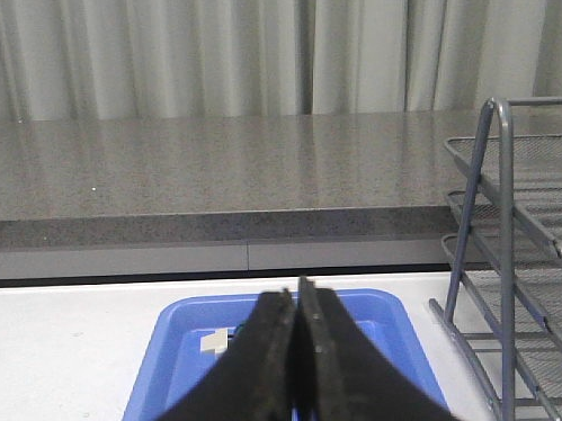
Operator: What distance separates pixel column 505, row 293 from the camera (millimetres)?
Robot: 423 mm
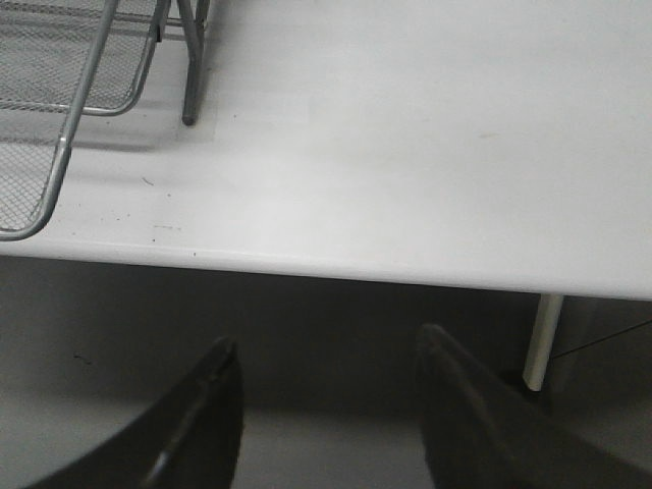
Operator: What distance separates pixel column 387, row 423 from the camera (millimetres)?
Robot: 1016 mm
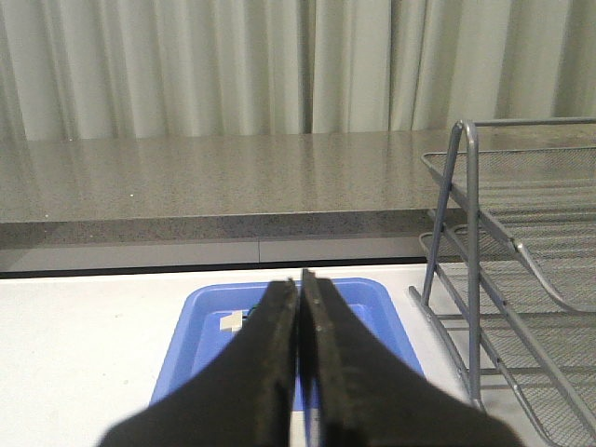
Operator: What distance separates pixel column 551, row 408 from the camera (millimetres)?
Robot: 441 mm
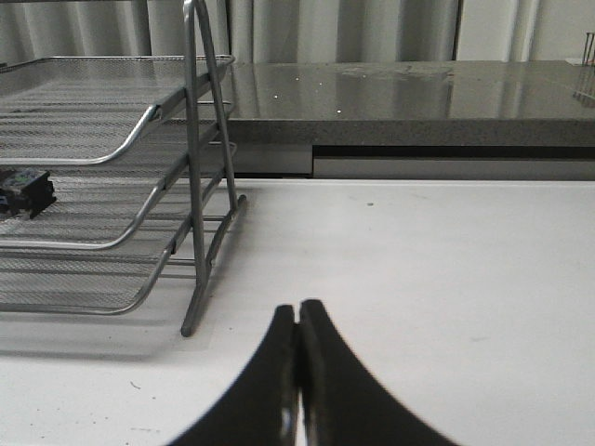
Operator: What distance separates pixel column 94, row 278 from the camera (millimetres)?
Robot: 460 mm
